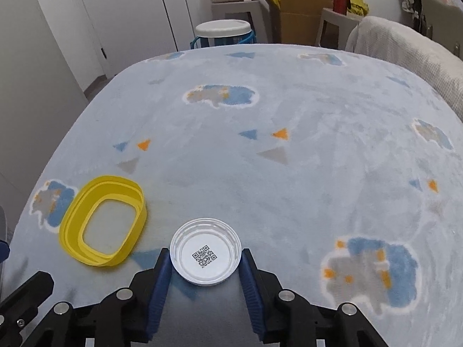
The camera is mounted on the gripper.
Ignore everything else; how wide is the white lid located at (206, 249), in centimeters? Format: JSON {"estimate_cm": 4.1}
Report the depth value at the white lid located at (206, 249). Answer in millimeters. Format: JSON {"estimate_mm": 125}
